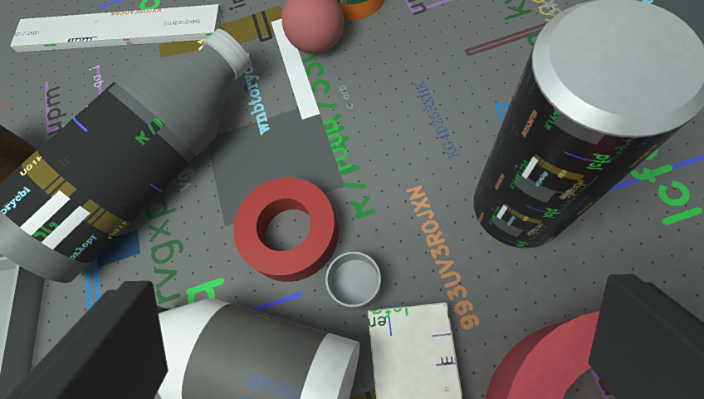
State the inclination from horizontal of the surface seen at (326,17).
roughly 52°
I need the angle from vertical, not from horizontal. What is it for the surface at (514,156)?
roughly 0°
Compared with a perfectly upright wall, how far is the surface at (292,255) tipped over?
roughly 90°
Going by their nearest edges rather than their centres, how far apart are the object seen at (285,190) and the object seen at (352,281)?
roughly 0.3 in
